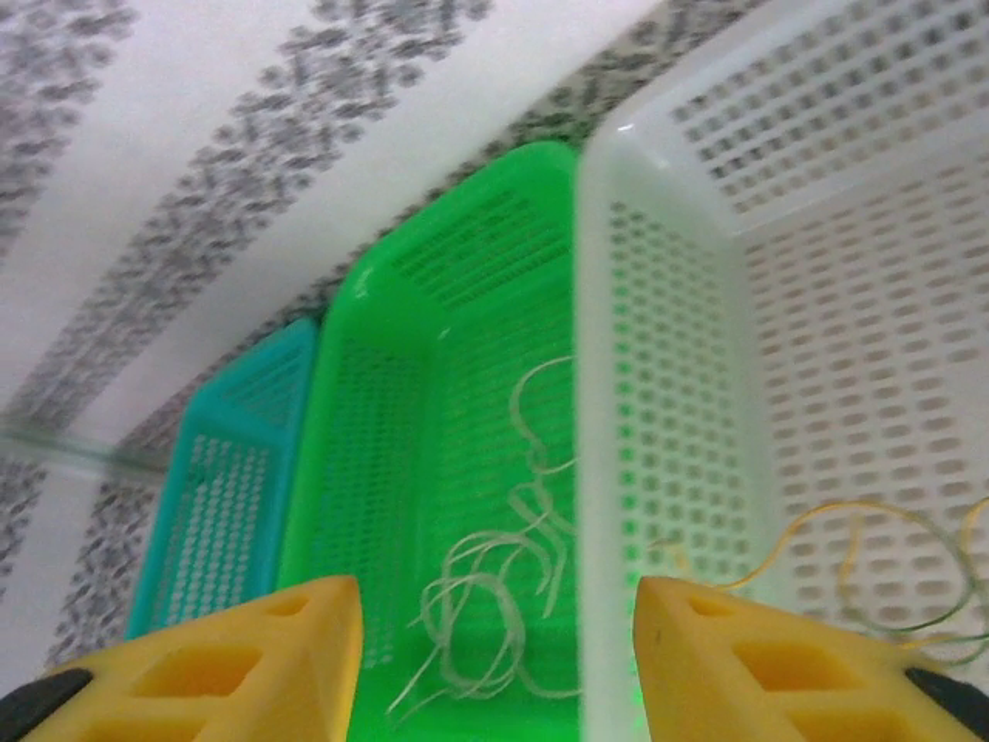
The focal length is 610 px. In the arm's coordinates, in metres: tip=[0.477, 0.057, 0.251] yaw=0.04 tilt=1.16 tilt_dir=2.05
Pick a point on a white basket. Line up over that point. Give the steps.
White basket: at (784, 224)
Where the gripper would land: (905, 679)
Offset right in the image ~ 0.011 m (as if seen from straight overhead; perspective puts the point's pixel left of the landing spot)
Offset up in the image ~ 0.230 m
Image right, in the arm's axes = (cos(yaw), sin(yaw)) = (cos(0.04), sin(0.04)) = (0.999, 0.040)
Image up, in the arm's axes = (-sin(yaw), cos(yaw)) = (-0.040, 0.999)
Move = offset right * image right + offset up * image up = 0.011 * (0.999, 0.040) + 0.230 * (-0.040, 0.999) = (0.002, 0.230) m
Goal = tip + move = (0.477, 0.057) + (0.002, 0.230) = (0.479, 0.287) m
Length of the move = sqrt(0.002**2 + 0.230**2) = 0.230 m
Lined up before the move (within 0.02 m)? 0.230 >= 0.02, so no
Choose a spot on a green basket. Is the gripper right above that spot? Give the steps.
Green basket: at (455, 308)
Where the gripper would land: (905, 679)
Offset right in the image ~ -0.243 m
Offset up in the image ~ 0.294 m
Image right, in the arm's axes = (cos(yaw), sin(yaw)) = (cos(0.04), sin(0.04)) = (0.999, 0.040)
Image up, in the arm's axes = (-sin(yaw), cos(yaw)) = (-0.040, 0.999)
Move = offset right * image right + offset up * image up = -0.243 * (0.999, 0.040) + 0.294 * (-0.040, 0.999) = (-0.255, 0.284) m
Goal = tip + move = (0.477, 0.057) + (-0.255, 0.284) = (0.222, 0.341) m
Length of the move = sqrt((-0.255)**2 + 0.284**2) = 0.382 m
Lined up (within 0.02 m)? 0.382 >= 0.02, so no
